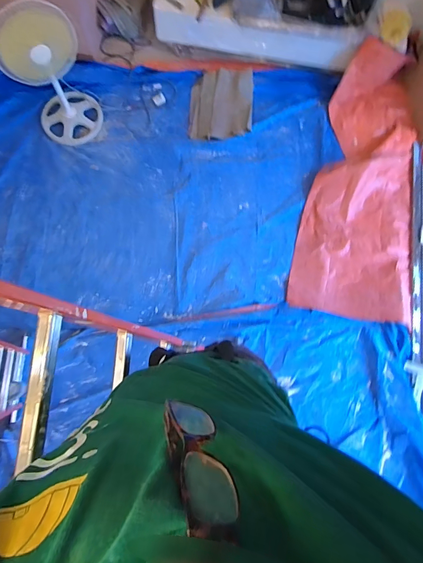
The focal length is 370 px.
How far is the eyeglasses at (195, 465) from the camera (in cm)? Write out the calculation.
Opposite edges: (185, 403), (218, 540)
True size ~ 10.4 cm
Size in pixels = sqrt((218 - 185)**2 + (540 - 403)**2) = 141 px
Distance = focal length * true size / size in pixels = 370 * 10.4 / 141 = 27.3 cm
